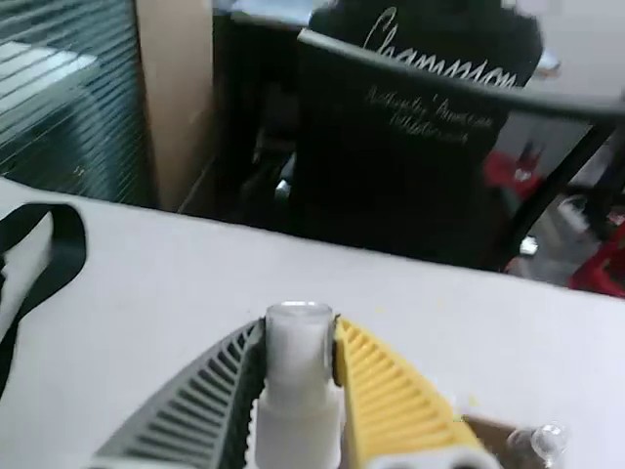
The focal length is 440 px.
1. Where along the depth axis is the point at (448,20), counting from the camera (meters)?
0.60 meters
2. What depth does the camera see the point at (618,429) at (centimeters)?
41 centimeters
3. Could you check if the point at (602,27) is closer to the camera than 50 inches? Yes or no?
no
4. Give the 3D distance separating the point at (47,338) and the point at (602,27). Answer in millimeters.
2225 millimeters
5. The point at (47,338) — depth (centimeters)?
41 centimeters
